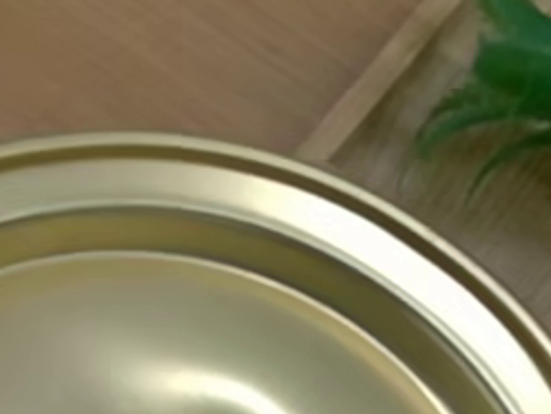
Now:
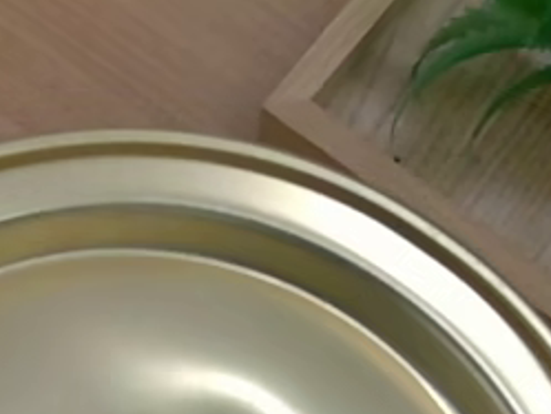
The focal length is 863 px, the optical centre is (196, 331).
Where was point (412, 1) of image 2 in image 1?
[419, 71]
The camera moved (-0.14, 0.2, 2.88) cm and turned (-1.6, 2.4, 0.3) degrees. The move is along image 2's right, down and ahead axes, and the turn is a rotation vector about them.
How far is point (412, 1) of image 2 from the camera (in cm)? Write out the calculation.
Same point in image 1: (419, 71)
Lens distortion: small
Without the rotation = (419, 71) rotated by (1.6, -2.4, -0.3) degrees = (381, 46)
Shift in y = 46 - 1 = 45 px
Pixels from centre = 46 - 331 = -285 px
Depth = (focal length * move down - pixels from centre * move ahead) / shift = (863 * 0.2 - (-285) * 2.88) / 45 = (172.6 - (-820.8)) / 45 = 993.4 / 45 = 22.1 cm
